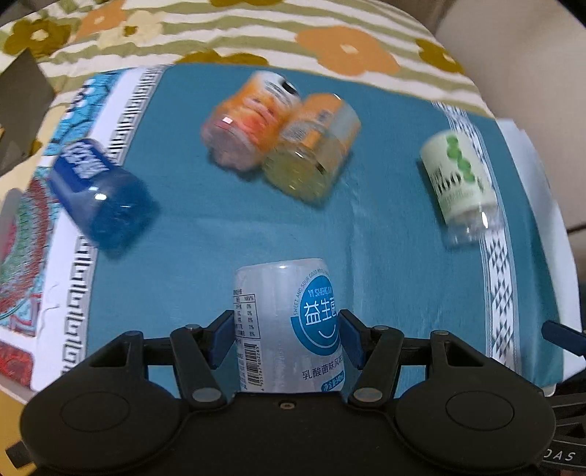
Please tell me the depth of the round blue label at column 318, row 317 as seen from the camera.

approximately 13.0 cm

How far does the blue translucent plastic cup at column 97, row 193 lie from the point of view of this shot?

approximately 15.6 cm

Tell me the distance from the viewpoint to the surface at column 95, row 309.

approximately 18.9 cm

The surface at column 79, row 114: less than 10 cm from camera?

no

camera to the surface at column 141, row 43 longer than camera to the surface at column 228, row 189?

yes

